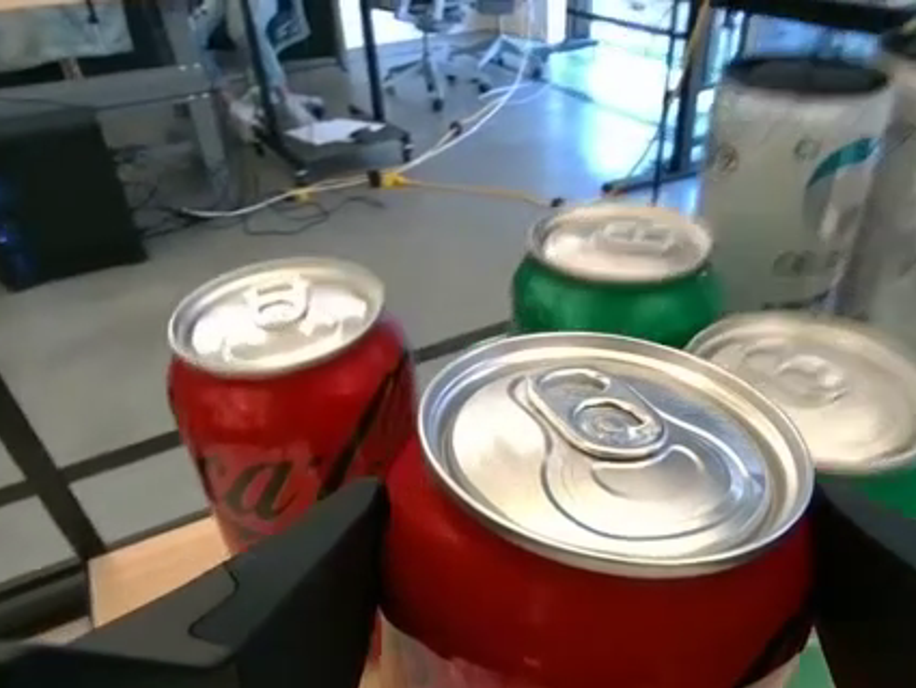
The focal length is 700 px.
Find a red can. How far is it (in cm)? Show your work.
Pixel: (289, 369)
Opposite edges: (182, 433), (402, 340)
Apparent size = sqrt((402 - 182)^2 + (433 - 340)^2) = 239 px
Physical size ≈ 5.9 cm
Depth = focal length * physical size / apparent size = 700 * 5.9 / 239 = 17.3 cm
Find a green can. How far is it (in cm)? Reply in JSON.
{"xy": [850, 384], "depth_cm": 15.9}
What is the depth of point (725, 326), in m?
0.180
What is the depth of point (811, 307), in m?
0.244
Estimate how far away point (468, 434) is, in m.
0.093
